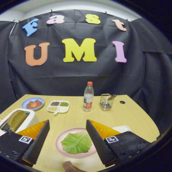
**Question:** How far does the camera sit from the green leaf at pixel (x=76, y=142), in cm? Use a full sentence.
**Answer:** The z-distance from the camera to the green leaf at pixel (x=76, y=142) is 24 centimeters.

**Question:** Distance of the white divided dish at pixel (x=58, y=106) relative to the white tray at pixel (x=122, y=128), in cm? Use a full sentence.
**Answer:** The distance separating the white tray at pixel (x=122, y=128) and the white divided dish at pixel (x=58, y=106) is roughly 48 centimeters.

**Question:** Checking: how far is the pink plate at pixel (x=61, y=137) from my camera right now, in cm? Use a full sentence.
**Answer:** The picture puts the pink plate at pixel (x=61, y=137) at a depth of 26 centimeters.

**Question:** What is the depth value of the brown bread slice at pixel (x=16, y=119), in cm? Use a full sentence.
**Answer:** Looking through the camera, the brown bread slice at pixel (x=16, y=119) is about 15 centimeters away.

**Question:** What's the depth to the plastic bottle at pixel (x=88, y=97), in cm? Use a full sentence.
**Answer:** The z-distance from the camera to the plastic bottle at pixel (x=88, y=97) is 48 centimeters.

